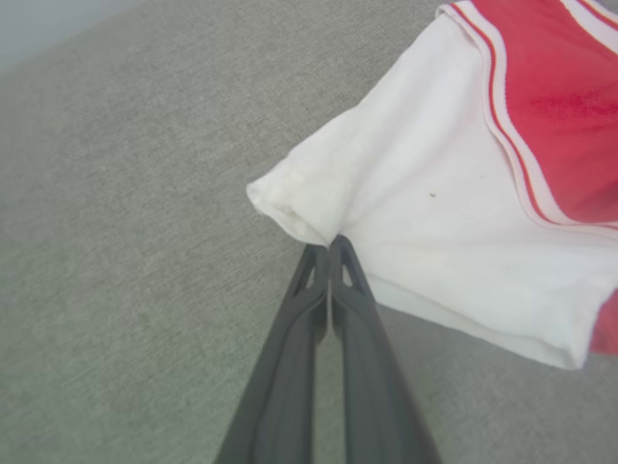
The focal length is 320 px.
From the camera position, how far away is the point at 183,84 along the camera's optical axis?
0.641 ft

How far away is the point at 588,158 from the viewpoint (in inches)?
5.54

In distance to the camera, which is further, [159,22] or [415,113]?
[159,22]

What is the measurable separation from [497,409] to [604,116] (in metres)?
0.162

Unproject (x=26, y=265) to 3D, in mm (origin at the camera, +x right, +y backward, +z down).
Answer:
(-145, -171, 17)

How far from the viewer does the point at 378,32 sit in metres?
0.191

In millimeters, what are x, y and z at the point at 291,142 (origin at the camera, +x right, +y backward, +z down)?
(-9, -173, -49)

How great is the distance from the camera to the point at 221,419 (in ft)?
0.459

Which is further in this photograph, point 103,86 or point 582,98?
point 103,86

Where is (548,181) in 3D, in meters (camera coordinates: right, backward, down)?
(0.118, -0.140, -0.025)

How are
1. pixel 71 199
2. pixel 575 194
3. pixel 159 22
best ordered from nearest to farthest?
pixel 575 194
pixel 71 199
pixel 159 22

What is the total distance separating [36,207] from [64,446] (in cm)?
12.1

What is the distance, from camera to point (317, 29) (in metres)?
0.197

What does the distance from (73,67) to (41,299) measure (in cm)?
15.6

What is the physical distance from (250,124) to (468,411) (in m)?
0.181

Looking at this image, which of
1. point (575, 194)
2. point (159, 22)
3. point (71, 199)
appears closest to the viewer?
point (575, 194)

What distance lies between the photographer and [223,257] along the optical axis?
159 mm

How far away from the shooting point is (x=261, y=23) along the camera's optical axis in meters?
0.205

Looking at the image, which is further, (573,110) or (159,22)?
(159,22)

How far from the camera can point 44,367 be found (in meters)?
0.155

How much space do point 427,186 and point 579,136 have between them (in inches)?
3.57

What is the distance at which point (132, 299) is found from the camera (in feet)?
0.521

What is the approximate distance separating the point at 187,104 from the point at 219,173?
0.052m
